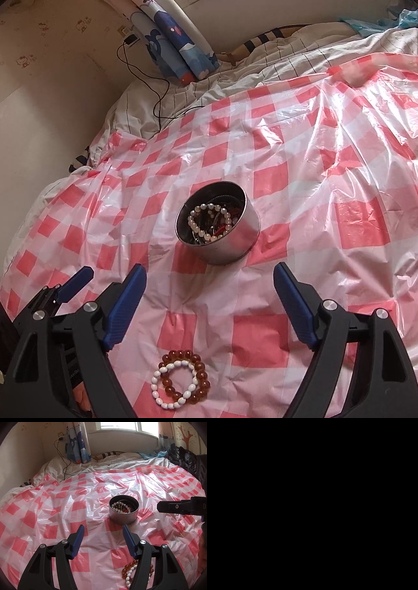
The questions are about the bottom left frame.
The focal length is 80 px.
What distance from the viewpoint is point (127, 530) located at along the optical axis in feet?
0.332

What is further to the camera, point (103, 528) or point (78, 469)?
point (78, 469)

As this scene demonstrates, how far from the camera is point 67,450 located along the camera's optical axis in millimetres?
711

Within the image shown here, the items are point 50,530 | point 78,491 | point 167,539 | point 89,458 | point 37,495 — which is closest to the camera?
point 167,539

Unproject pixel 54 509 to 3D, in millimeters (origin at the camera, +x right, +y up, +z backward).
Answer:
(-220, -16, -312)

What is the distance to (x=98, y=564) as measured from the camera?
0.507ft

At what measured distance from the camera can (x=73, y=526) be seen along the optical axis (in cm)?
24.0

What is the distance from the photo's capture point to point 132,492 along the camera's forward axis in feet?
1.166

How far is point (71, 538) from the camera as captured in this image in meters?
0.083

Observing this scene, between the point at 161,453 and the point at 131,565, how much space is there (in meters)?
1.276

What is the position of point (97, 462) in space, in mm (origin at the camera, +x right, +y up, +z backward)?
(-70, 480, -782)

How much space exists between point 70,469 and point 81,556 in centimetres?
71.8

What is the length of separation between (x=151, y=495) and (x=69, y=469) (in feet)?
2.314

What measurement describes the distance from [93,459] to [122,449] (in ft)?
1.429

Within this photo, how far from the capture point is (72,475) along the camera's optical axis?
2.046ft

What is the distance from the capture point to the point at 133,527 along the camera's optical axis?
222 millimetres

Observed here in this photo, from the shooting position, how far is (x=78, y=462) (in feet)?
2.329

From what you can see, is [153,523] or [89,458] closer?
[153,523]

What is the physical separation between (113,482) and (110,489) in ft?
0.262

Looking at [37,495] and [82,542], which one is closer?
[82,542]

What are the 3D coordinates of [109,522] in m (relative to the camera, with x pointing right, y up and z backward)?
(0.021, -0.053, -0.245)

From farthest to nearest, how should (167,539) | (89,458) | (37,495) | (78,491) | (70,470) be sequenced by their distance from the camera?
1. (89,458)
2. (70,470)
3. (78,491)
4. (37,495)
5. (167,539)

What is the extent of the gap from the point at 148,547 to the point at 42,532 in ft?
0.984
